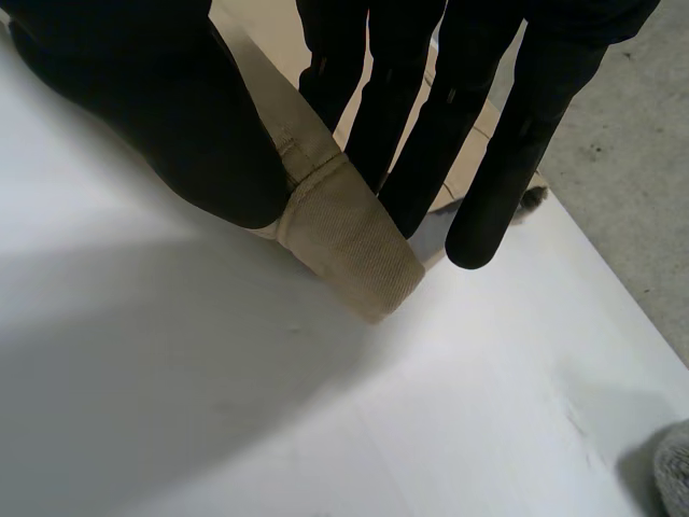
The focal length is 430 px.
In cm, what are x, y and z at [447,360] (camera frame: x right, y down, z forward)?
(5.3, 5.2, 21.1)

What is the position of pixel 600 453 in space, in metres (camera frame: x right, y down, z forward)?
(0.156, 0.120, 0.253)

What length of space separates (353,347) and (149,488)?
92 mm

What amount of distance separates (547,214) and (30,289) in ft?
1.701

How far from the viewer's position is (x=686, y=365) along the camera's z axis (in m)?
0.526

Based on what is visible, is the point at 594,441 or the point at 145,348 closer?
the point at 145,348

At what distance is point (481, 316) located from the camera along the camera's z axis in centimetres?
25.7

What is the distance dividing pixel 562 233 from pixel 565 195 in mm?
122

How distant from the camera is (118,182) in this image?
0.501 feet

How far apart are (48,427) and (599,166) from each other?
64.4cm

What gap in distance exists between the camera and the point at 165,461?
0.367 feet

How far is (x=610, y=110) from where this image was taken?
0.549m

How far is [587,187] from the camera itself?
0.578 metres

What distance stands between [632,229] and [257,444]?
59.0 cm

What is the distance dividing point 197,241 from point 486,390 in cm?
15.9

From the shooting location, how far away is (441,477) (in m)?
0.167

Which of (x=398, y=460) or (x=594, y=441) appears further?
(x=594, y=441)

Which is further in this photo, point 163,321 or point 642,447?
point 642,447

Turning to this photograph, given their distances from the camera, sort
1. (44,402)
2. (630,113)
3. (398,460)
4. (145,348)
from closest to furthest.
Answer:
(44,402) < (145,348) < (398,460) < (630,113)

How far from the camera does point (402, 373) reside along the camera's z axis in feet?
0.610

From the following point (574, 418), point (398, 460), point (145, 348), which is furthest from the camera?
point (574, 418)

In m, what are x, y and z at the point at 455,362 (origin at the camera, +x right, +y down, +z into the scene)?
(0.058, 0.054, 0.215)

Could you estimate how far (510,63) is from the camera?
62.3 cm
